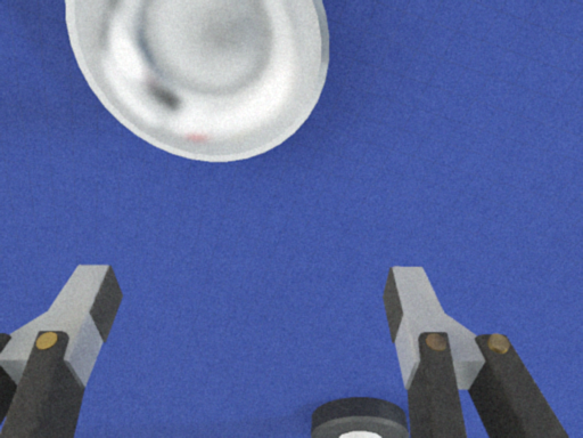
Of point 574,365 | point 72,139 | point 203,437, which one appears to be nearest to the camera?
point 72,139

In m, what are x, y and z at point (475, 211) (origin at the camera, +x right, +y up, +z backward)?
(0.101, 0.004, -0.231)

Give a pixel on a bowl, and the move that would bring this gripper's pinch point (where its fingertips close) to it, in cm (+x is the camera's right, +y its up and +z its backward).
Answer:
(204, 70), offset (-2.6, 8.3, -5.4)

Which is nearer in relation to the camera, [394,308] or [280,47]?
[394,308]

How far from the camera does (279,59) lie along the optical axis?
0.175 meters

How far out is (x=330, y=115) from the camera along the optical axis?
0.197m

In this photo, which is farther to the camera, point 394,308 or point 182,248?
point 182,248

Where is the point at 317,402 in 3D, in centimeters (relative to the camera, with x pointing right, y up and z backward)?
(2.3, -16.6, -38.3)

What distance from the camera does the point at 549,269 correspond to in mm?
259

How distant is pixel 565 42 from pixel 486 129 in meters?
0.044

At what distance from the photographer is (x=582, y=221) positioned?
9.16 inches

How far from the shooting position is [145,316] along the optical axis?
0.306m

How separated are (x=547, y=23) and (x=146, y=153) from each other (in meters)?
0.187

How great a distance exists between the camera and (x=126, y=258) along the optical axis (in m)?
0.266

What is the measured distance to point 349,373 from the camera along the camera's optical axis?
1.142ft

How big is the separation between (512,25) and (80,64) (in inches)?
6.71

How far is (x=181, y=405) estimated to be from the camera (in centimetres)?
39.8

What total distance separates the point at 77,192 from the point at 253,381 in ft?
0.719
